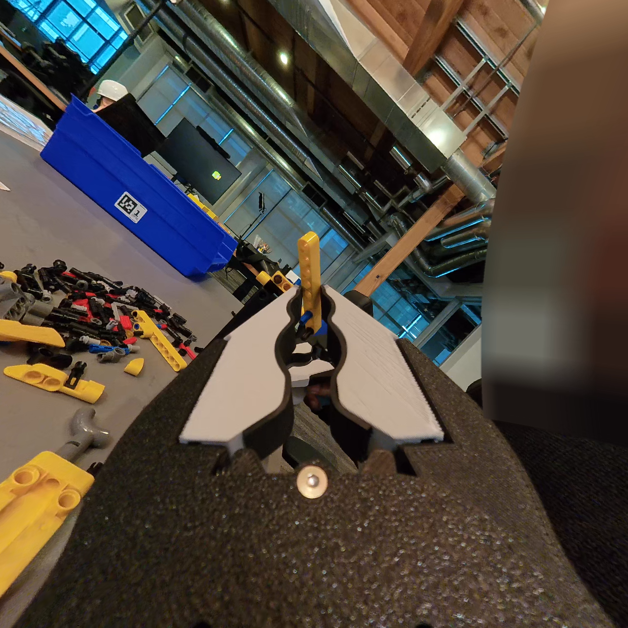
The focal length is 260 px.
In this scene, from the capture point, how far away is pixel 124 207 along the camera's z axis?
42.2cm

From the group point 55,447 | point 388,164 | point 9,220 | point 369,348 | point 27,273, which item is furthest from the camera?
point 388,164

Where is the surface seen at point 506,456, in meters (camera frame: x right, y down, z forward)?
(0.044, 0.033, 0.060)

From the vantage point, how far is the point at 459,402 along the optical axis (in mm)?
73

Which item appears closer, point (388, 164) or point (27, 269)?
point (27, 269)

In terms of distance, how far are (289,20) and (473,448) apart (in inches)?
142.22

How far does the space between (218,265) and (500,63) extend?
307.9cm

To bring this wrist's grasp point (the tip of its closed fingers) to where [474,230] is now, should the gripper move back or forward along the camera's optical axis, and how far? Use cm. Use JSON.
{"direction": "forward", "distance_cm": 247.6}

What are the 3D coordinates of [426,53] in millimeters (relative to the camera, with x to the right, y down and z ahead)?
(1009, -2345, 2374)

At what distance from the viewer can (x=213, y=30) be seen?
409.2cm

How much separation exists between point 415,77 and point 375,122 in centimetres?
87.6

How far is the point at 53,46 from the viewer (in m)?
1.656

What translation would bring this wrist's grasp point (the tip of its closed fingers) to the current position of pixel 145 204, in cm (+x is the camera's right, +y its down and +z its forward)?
(-27.1, -16.1, 27.1)

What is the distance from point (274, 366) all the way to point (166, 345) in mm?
182

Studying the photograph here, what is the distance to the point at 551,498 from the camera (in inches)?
7.96

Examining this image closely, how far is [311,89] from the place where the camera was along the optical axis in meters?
3.892

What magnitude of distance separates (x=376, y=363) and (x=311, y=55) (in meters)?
4.688

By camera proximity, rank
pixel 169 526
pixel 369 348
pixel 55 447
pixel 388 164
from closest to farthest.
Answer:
pixel 169 526, pixel 369 348, pixel 55 447, pixel 388 164

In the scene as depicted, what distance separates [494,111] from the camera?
2574mm

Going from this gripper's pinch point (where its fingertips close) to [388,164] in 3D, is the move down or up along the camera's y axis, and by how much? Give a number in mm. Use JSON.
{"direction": "up", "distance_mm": 2207}

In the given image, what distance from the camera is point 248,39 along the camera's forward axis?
4.161 meters

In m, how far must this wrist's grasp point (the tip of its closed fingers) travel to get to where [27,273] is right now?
0.191

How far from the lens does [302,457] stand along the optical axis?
17.98 inches

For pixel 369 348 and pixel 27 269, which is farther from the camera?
pixel 27 269

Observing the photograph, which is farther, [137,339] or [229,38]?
[229,38]

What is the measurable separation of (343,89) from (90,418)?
4545 millimetres

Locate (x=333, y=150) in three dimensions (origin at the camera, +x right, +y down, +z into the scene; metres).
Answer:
(0.340, -2.803, 4.530)
